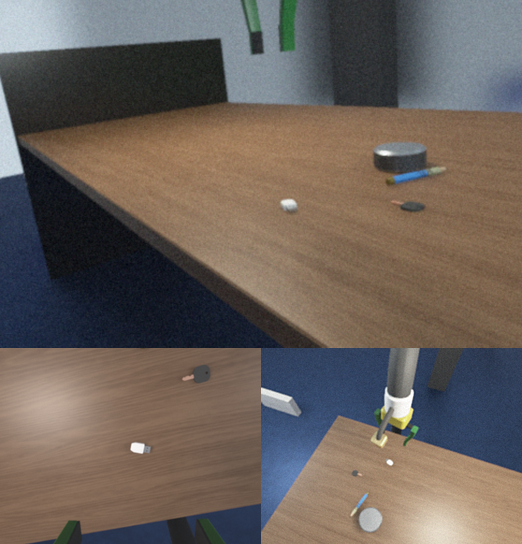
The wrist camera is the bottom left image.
| end effector approach offset of the USB stick | 19.6 cm. |
| the USB stick lateral offset from the gripper axis | Right 0.7 cm. |
| gripper-frame vertical shift to the USB stick | Up 0.6 cm. |
